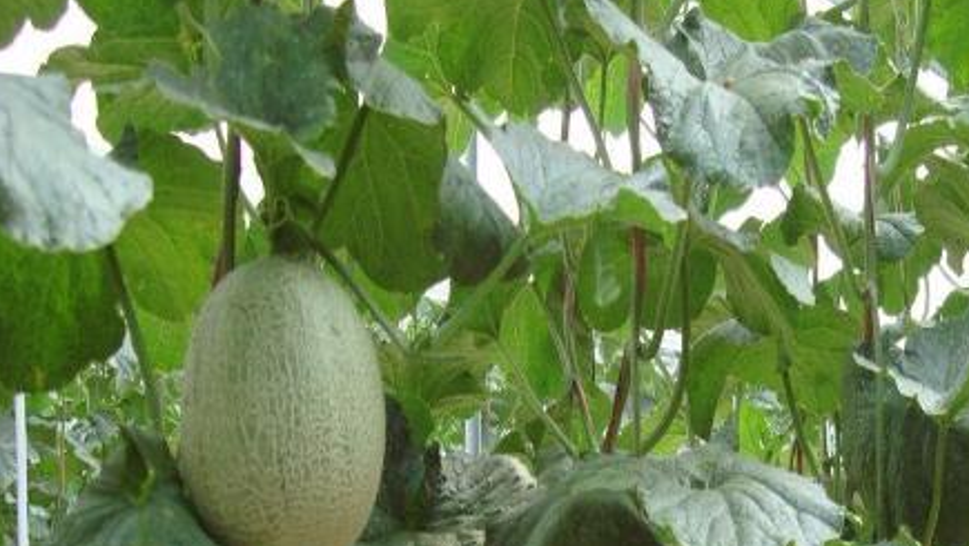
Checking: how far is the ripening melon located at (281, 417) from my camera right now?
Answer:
1.32 metres
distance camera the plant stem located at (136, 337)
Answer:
1.38 metres
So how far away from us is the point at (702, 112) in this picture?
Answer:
1.47 metres
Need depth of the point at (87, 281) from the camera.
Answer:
1.49 metres
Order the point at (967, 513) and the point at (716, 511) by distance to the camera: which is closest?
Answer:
the point at (716, 511)
